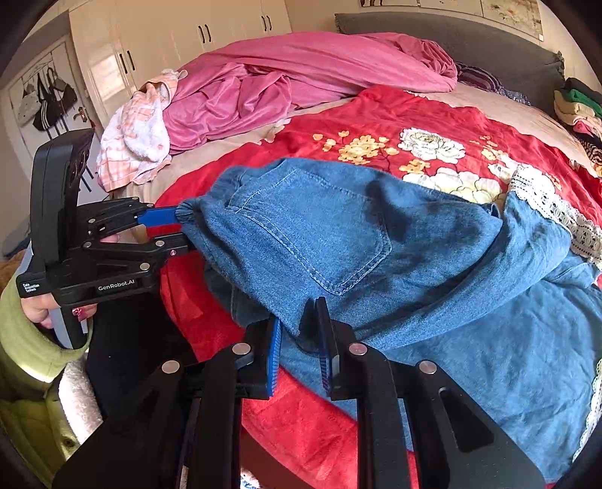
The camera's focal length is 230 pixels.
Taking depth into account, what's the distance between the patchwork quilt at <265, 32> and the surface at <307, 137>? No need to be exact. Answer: I don't see a patchwork quilt.
